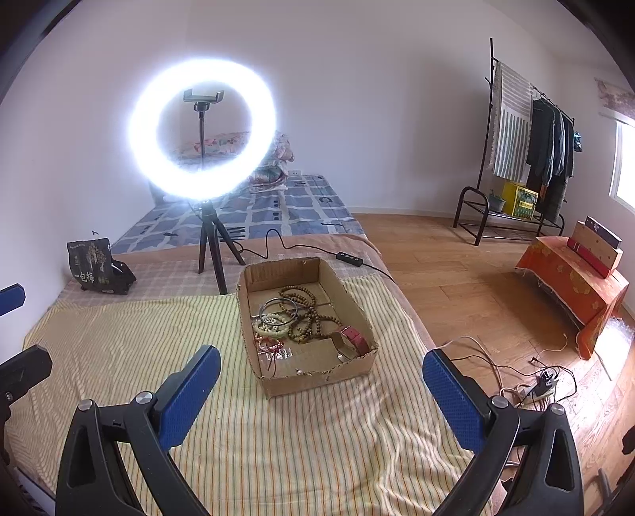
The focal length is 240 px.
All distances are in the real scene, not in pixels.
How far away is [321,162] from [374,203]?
538mm

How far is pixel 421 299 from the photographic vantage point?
1.018 meters

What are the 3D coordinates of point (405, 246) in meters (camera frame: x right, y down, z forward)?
(0.531, -0.184, 1.441)

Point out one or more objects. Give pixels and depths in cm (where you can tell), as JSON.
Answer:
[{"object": "striped yellow cloth", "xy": [119, 357], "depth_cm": 32.1}, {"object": "black printed bag", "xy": [93, 264]}, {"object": "shallow cardboard tray", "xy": [278, 387], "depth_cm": 28.2}, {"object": "black tripod", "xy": [212, 245], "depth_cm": 47.2}, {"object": "red strap", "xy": [355, 339], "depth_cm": 32.3}]

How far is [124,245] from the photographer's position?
71.8 cm

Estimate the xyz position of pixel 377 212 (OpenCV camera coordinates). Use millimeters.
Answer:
(477, -514, 1909)

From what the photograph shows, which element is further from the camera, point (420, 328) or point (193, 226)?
point (193, 226)

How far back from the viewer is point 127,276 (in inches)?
19.08

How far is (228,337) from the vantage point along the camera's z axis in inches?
15.50

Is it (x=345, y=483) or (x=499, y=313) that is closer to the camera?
(x=345, y=483)

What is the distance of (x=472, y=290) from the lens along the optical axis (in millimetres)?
1081

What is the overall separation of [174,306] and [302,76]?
1607 mm

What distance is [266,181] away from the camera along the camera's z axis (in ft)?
3.911

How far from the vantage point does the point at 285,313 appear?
44.5cm

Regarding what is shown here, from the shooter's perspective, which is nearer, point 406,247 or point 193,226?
point 193,226

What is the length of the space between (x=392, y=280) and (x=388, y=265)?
0.691 meters

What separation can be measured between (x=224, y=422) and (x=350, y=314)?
26.1 cm

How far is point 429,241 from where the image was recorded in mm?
1523
